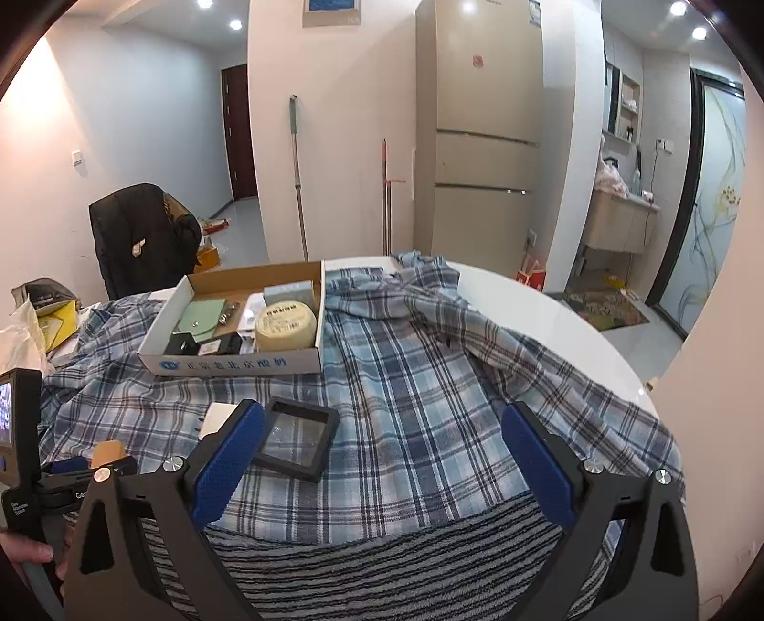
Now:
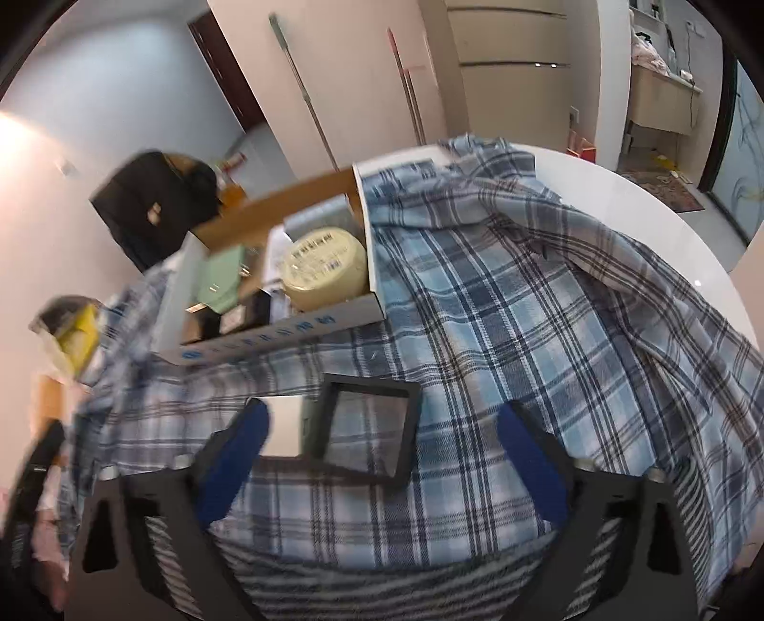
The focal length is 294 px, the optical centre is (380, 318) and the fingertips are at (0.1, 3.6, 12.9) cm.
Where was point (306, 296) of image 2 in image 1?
[270, 342]
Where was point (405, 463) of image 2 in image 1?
[319, 466]
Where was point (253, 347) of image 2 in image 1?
[220, 371]
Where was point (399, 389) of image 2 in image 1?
[323, 412]
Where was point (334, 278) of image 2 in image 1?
[292, 333]
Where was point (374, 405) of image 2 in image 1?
[302, 424]
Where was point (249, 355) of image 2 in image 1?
[216, 376]
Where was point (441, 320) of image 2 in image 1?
[360, 376]
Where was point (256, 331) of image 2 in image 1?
[227, 357]
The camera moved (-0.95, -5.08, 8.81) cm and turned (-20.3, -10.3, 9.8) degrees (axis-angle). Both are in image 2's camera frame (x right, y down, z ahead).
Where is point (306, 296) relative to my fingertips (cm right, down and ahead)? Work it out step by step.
Match in image 1: (270, 342)
Lens distortion: small
Corrected for the turn = (270, 342) rotated by (20.3, 10.3, -9.8) degrees = (322, 251)
Parallax in y = 251 - 296 = -45 px
Pixels from centre = 251 - 318 = -67 px
Depth = (focal length · move down - pixels from centre · move ahead) / parallax = (294 · (-5.08) - (-67) · 8.81) / (-45) = (-1493.52 - (-590.27)) / (-45) = -903.25 / (-45) = 20.1 cm
Right of the camera ≈ -5.2 cm
Down from the camera ≈ -1.5 cm
From the fingertips = (right, down, depth) - fingertips = (-5.2, -1.5, 20.1) - (0.1, 3.6, 12.9) = (-5.3, -5.1, 7.2) cm
Would the fingertips close on that exact spot? no
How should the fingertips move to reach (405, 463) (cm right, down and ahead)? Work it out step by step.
Match in image 1: (319, 466)
Lens distortion: large, but it mostly cancels out here
Corrected for the turn = (319, 466) rotated by (20.3, 10.3, -9.8) degrees = (391, 353)
Parallax in y = 353 - 463 = -110 px
Pixels from centre = 353 - 318 = 35 px
Depth = (focal length · move down - pixels from centre · move ahead) / parallax = (294 · (-5.08) - 35 · 8.81) / (-110) = (-1493.52 - 308.35) / (-110) = -1801.87 / (-110) = 16.4 cm
Right of the camera ≈ 1.5 cm
Down from the camera ≈ 8.8 cm
From the fingertips = (right, down, depth) - fingertips = (1.5, 8.8, 16.4) - (0.1, 3.6, 12.9) = (1.4, 5.2, 3.5) cm
Would the fingertips close on that exact spot? no
